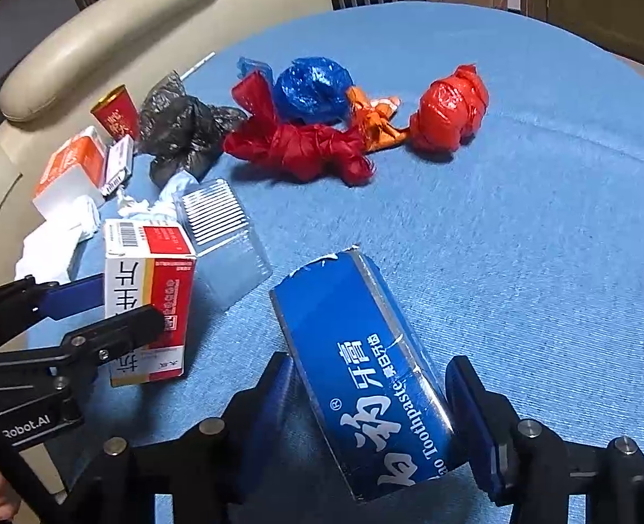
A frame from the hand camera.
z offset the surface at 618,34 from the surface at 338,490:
1.079 metres
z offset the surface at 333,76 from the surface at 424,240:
0.066 metres
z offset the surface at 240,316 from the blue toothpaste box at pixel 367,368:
0.102 metres
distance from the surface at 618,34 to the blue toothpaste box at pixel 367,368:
2.632 metres
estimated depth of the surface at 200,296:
0.229 metres
